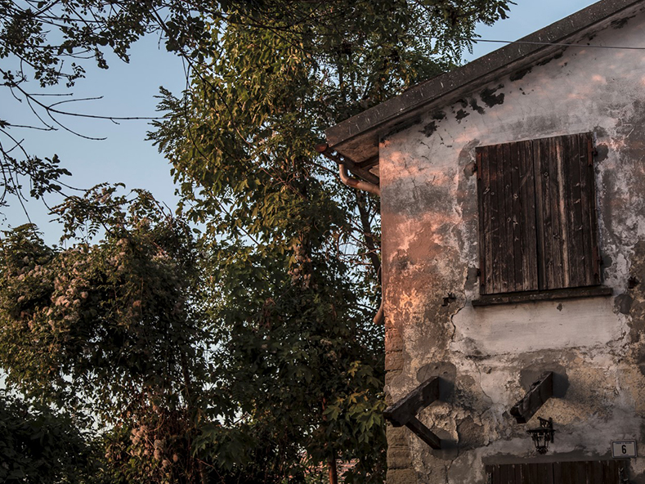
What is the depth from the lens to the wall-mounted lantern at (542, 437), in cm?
824.2
